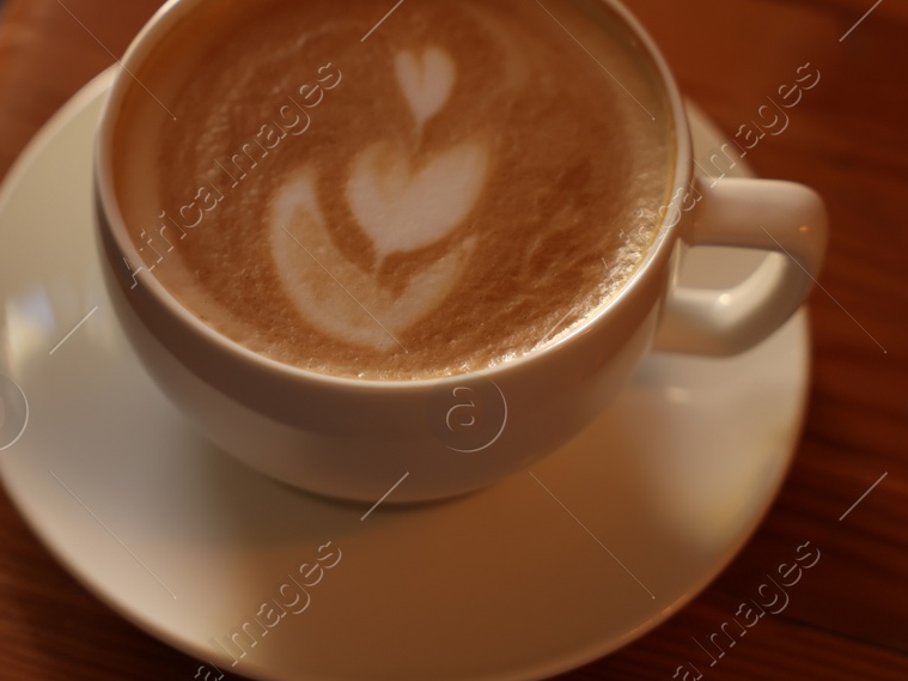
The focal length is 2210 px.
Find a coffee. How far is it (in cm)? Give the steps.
Location: (392, 160)
Endpoints: (113, 165), (672, 157)
Size in the image = sqrt((672 - 113)^2 + (165 - 157)^2) = 559 px
True size: about 9.7 cm
Distance = focal length * true size / size in the image = 2210 * 9.7 / 559 = 38.3 cm
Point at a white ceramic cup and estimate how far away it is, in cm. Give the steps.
Location: (498, 395)
Endpoints: (119, 320), (820, 262)
Size in the image = sqrt((820 - 119)^2 + (320 - 262)^2) = 703 px
True size: about 11.3 cm
Distance = focal length * true size / size in the image = 2210 * 11.3 / 703 = 35.5 cm
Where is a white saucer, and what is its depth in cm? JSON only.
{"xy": [392, 563], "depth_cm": 36.5}
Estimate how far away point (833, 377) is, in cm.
39.5
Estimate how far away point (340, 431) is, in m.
0.348
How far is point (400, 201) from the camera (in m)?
0.380
